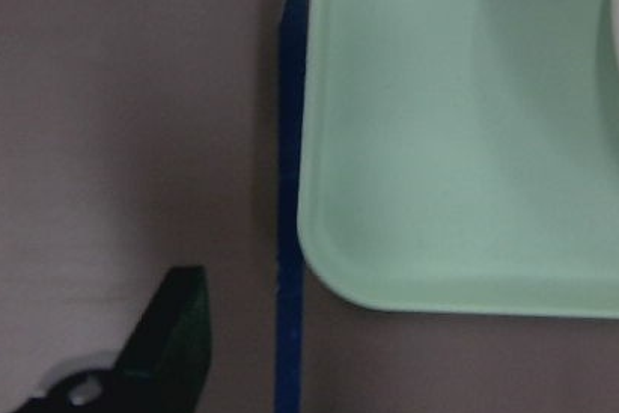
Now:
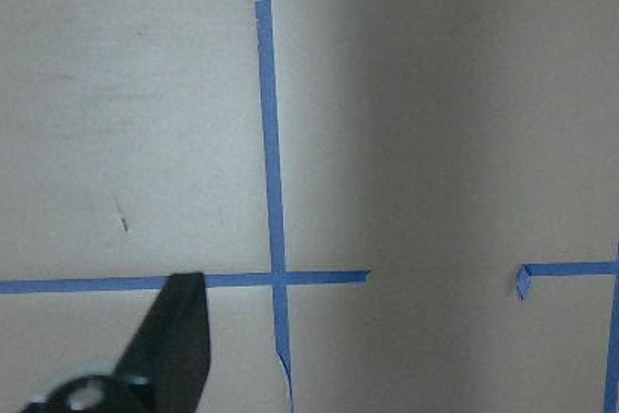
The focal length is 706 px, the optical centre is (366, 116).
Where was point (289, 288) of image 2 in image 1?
out of view
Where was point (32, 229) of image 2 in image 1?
out of view
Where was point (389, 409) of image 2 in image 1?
out of view
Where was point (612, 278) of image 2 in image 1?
out of view
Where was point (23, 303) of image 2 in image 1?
out of view
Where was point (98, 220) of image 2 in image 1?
out of view
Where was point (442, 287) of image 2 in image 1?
out of view
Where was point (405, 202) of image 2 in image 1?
out of view
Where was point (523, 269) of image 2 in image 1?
out of view
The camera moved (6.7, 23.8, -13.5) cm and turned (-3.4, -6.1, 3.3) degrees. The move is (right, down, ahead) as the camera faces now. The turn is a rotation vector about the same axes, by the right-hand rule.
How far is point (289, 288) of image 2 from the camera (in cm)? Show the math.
Match in image 1: out of view, so can't triangulate
Depth ≈ 48.8 cm
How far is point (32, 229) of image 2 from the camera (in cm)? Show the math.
Match in image 1: out of view, so can't triangulate
Depth ≈ 47.1 cm
